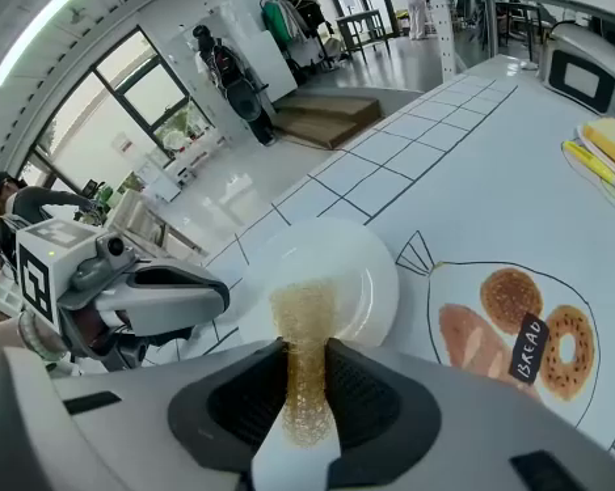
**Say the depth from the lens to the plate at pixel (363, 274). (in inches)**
6.3

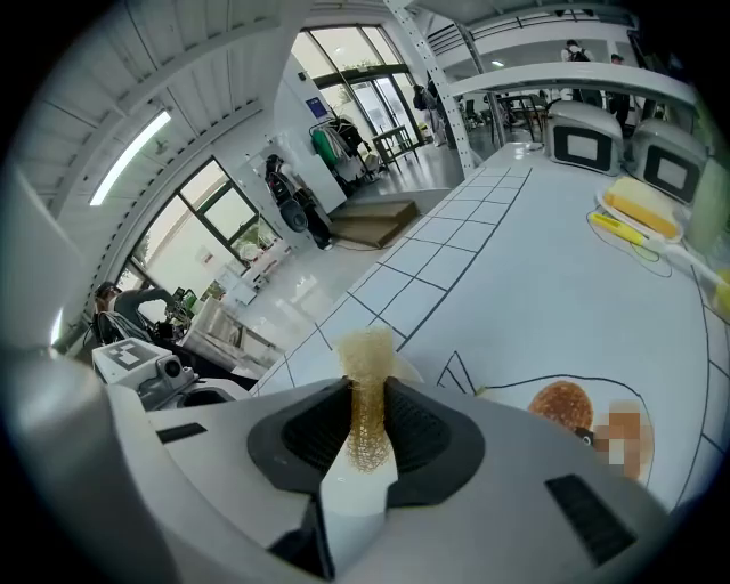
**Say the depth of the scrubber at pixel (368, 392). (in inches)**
3.6

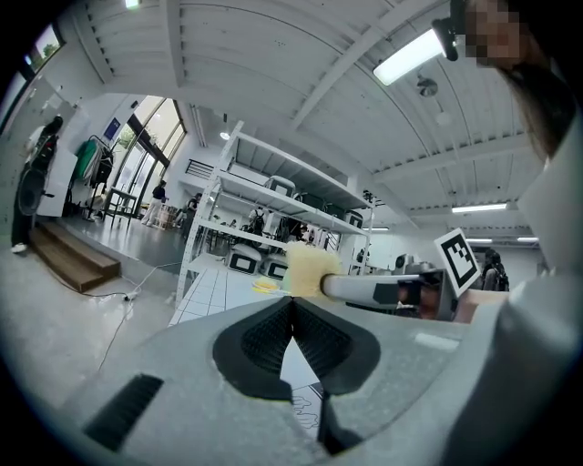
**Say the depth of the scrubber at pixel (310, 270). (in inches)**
5.8

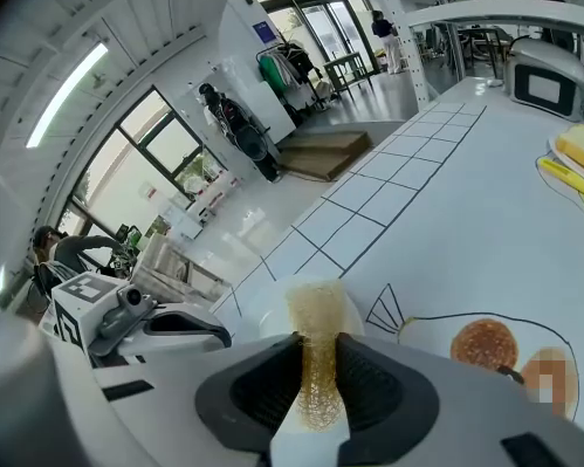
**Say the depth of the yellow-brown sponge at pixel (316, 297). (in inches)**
3.9

